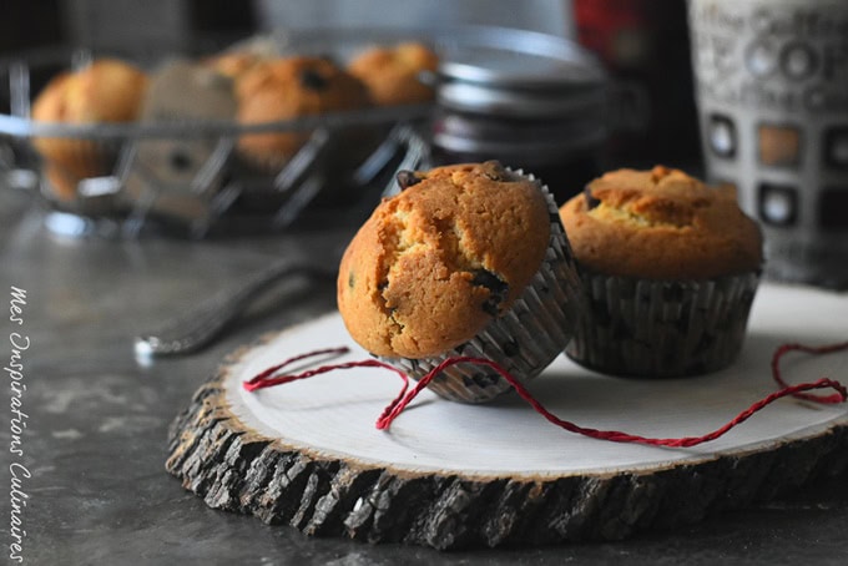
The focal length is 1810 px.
### Depth estimate for the stacked metal lid at [520, 101], please.
72.4 centimetres

### Estimate, in the real 3D scene, the distance from the metal fork at [225, 308] to the stacked metal lid at [520, 101].
14.5 centimetres

### Could you check if the metal fork at [225, 308] is closer to the camera than 90 centimetres?
Yep

### How far away from the viewer does the dark paper muffin wrapper at [515, 328] sit?
51.6 centimetres

### how far is point [297, 408] from point [498, 262] in real life
7.7 centimetres

### Estimate the real-world distance between the dark paper muffin wrapper at [515, 328] and point [748, 271].
8.3 centimetres

